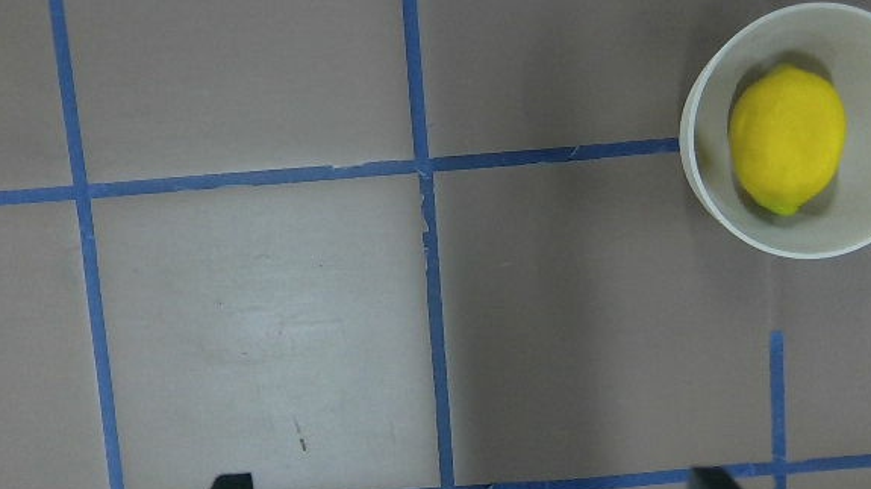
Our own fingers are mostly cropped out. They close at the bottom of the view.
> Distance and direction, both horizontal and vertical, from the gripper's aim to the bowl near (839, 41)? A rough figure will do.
Shift 25cm to the right and 15cm up.
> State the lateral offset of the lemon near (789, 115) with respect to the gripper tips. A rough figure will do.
Close to 22cm to the right.
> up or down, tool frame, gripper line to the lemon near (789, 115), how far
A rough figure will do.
Move 10cm up.
